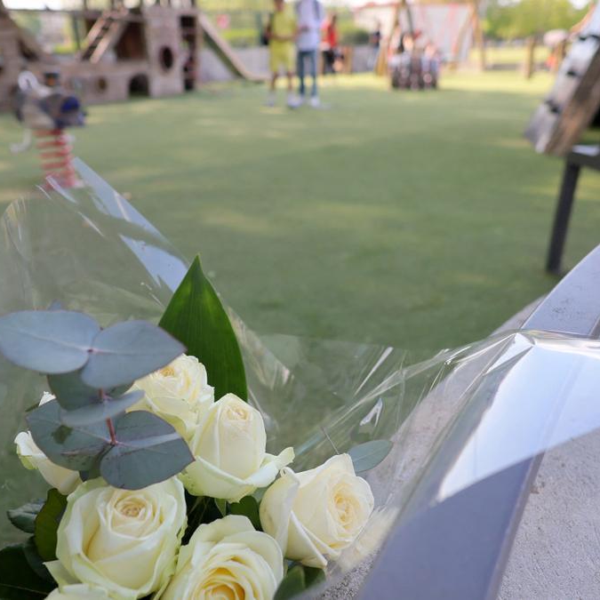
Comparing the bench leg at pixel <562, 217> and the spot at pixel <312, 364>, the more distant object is the bench leg at pixel <562, 217>.
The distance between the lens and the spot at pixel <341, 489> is sixty-eight centimetres.
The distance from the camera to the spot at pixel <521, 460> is fifty-six centimetres.
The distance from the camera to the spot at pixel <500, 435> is fifty-seven centimetres.
